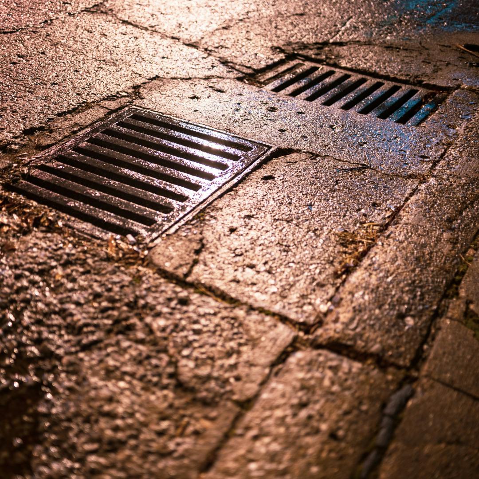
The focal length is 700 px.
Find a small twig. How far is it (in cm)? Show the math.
Location: (357, 167)
Edge pixels: (336, 171), (370, 161)
Size in the image = √((370 - 336)² + (171 - 161)²) = 35 px
True size ≈ 7.3 cm
Depth = focal length · true size / size in the image = 700 · 7.3 / 35 = 146.0 cm
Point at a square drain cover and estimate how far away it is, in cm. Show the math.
Location: (138, 171)
Edge pixels: (15, 190), (268, 148)
Size in the image = √((268 - 15)² + (190 - 148)²) = 256 px
True size ≈ 52.0 cm
Depth = focal length · true size / size in the image = 700 · 52.0 / 256 = 142.2 cm
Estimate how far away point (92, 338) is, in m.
1.11
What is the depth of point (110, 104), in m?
1.64
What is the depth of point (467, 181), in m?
1.43
